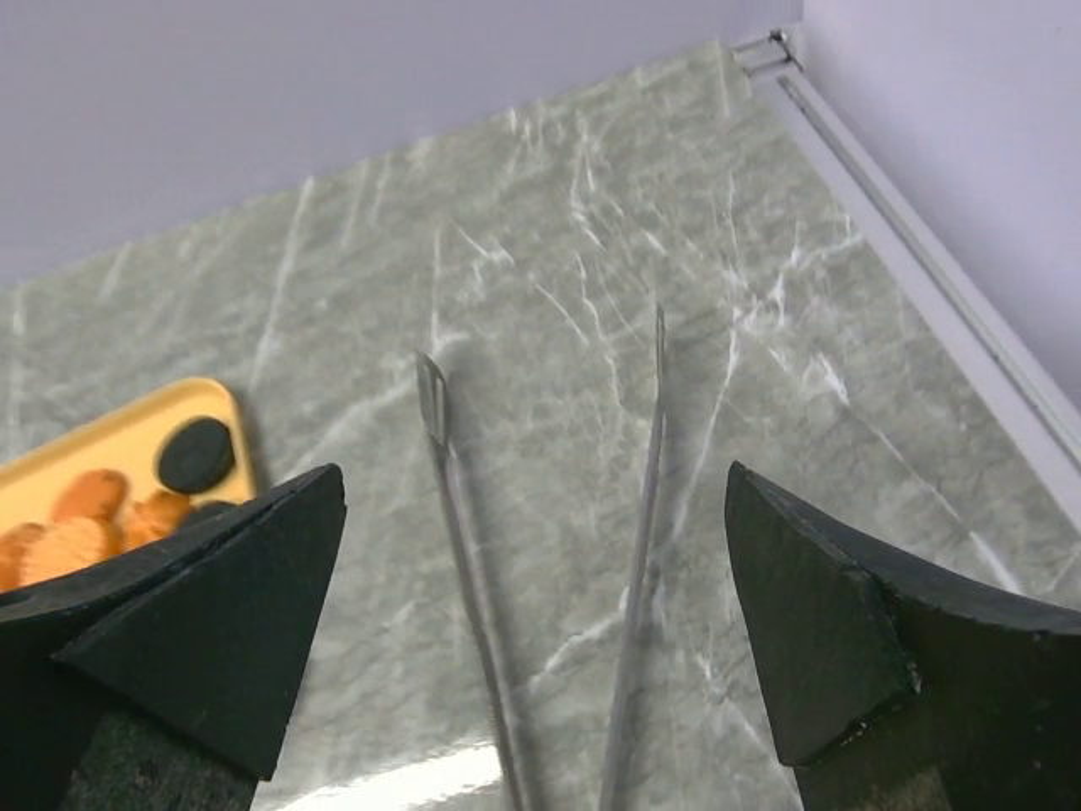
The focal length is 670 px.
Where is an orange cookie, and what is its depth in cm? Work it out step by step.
Pixel: (95, 494)
Edges: (60, 497), (126, 493)
Apparent size = sqrt((126 - 60)^2 + (497 - 493)^2) = 66 px
Actual size: about 4.0 cm
Distance from the camera = focal length * actual size / apparent size = 670 * 4.0 / 66 = 40.6 cm
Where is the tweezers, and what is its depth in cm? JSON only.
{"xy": [429, 379], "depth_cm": 37.7}
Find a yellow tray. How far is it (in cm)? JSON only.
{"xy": [125, 440], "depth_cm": 40.6}
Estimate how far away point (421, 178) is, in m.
0.482
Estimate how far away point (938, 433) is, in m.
0.314
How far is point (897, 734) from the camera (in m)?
0.073
